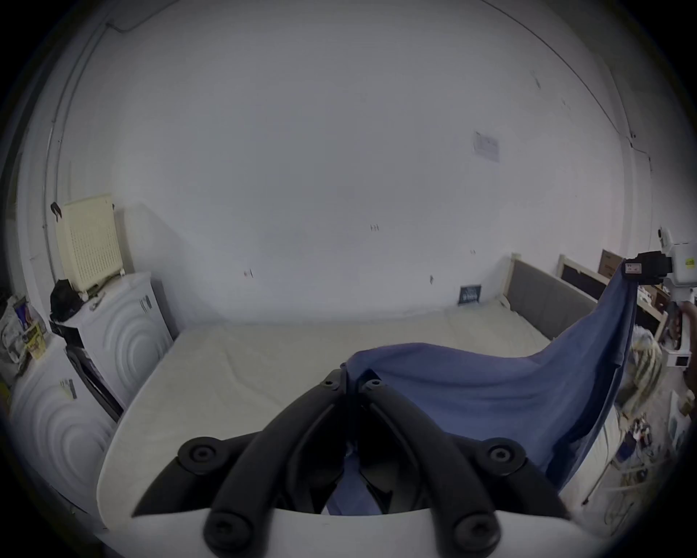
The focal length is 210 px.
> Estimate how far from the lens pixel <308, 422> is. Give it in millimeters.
In camera coordinates, pixel <308, 422> has a depth of 62 mm.
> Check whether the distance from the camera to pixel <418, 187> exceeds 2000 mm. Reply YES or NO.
NO
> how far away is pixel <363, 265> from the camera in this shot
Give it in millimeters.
Pixel <363, 265> has a depth from the camera of 1038 mm.
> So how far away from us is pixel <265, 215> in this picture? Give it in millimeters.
Pixel <265, 215> appears at a camera distance of 901 mm.
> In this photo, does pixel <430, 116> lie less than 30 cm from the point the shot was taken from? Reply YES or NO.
NO
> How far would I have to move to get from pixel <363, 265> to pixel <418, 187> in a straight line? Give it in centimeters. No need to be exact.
Taking depth into account, pixel <363, 265> and pixel <418, 187> are 48 cm apart.
